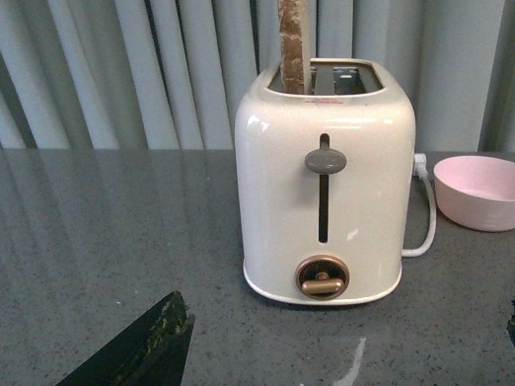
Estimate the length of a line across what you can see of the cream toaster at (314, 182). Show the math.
Actual span ≈ 12.1 cm
Opposite edges: (238, 182), (409, 182)
Span in the image = 409 - 238 = 171 px
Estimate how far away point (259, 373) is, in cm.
26.7
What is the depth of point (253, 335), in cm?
29.7
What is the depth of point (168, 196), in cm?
50.4
